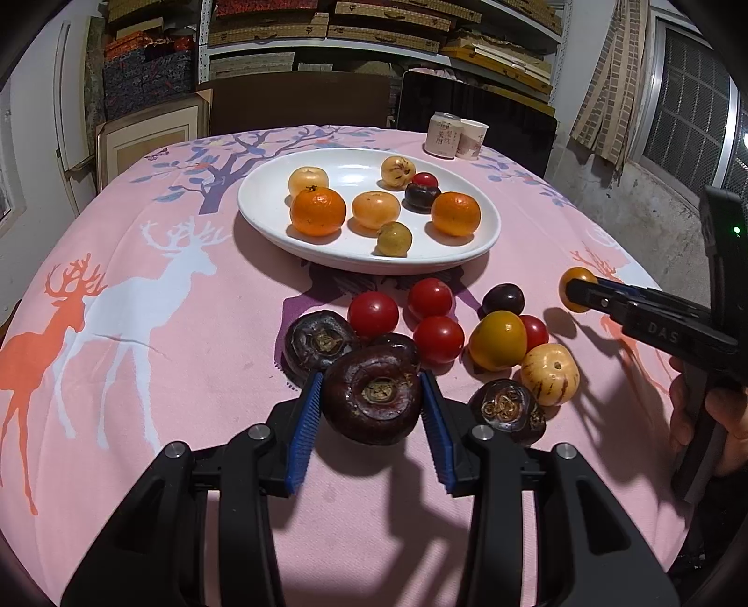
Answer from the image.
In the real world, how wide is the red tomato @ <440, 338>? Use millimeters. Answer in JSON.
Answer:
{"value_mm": 28}
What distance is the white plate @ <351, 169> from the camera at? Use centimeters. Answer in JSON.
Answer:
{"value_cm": 34.1}
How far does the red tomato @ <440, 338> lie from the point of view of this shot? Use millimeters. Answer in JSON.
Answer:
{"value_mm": 157}
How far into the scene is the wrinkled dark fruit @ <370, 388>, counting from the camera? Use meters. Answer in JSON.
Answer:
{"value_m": 0.111}
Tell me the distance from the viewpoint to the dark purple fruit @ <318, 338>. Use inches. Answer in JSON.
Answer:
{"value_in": 5.9}
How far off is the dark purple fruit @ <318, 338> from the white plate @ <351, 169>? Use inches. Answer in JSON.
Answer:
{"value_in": 10.8}
